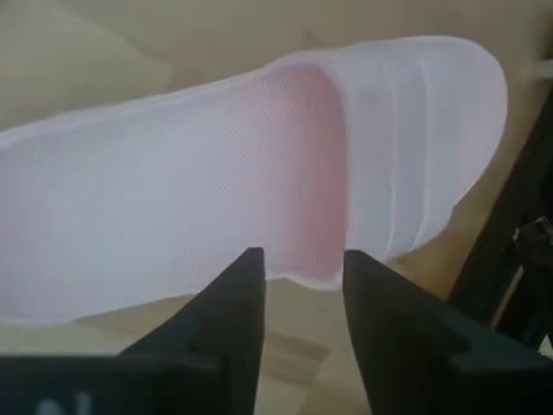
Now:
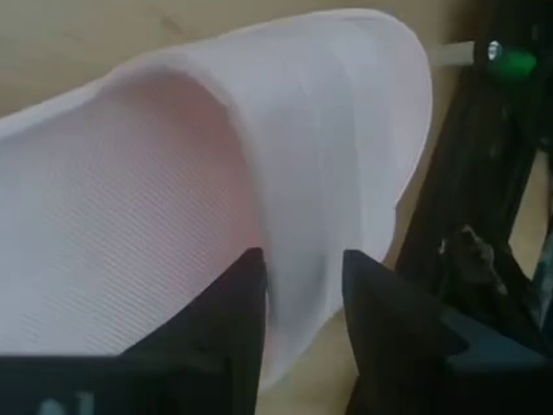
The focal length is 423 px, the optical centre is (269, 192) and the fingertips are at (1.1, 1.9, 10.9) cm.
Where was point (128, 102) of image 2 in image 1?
[279, 84]
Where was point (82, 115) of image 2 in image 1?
[250, 90]
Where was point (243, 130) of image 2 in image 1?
[348, 119]
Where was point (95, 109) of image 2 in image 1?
[258, 88]
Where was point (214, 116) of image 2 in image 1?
[333, 102]
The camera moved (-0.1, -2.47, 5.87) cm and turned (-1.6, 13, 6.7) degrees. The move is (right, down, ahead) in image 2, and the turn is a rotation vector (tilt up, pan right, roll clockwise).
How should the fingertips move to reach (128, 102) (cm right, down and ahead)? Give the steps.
In image 1: (279, 84)
Lens distortion: small
Without the rotation = (279, 84) rotated by (1.6, -13, -6.7) degrees = (168, 74)
Shift in x = 168 - 128 = 40 px
Pixels from centre = 168 - 269 = -101 px
Depth = (focal length * move right - pixels from centre * move ahead) / shift = (423 * (-0.1) - (-101) * 5.87) / 40 = (-42.3 - (-592.87)) / 40 = 550.57 / 40 = 13.8 cm
Right of the camera = (x - centre x) * depth / focal length = (128 - 269) * 13.8 / 423 = -4.6 cm
Down from the camera = (y - centre y) * depth / focal length = (102 - 192) * 13.8 / 423 = -2.9 cm
Offset = (right, down, depth) - fingertips = (-4.6, -2.9, 13.8) - (1.1, 1.9, 10.9) = (-5.7, -4.8, 2.9) cm
Would closing now pinch that exact spot? no
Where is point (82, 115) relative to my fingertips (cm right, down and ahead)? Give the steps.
In image 1: (250, 90)
Lens distortion: small
Without the rotation = (250, 90) rotated by (1.6, -13, -6.7) degrees = (138, 82)
Shift in x = 138 - 82 = 56 px
Pixels from centre = 138 - 269 = -131 px
Depth = (focal length * move right - pixels from centre * move ahead) / shift = (423 * (-0.1) - (-131) * 5.87) / 56 = (-42.3 - (-768.97)) / 56 = 726.67 / 56 = 13.0 cm
Right of the camera = (x - centre x) * depth / focal length = (82 - 269) * 13.0 / 423 = -5.7 cm
Down from the camera = (y - centre y) * depth / focal length = (115 - 192) * 13.0 / 423 = -2.4 cm
Offset = (right, down, depth) - fingertips = (-5.7, -2.4, 13.0) - (1.1, 1.9, 10.9) = (-6.8, -4.3, 2.1) cm
Would closing now pinch that exact spot? no
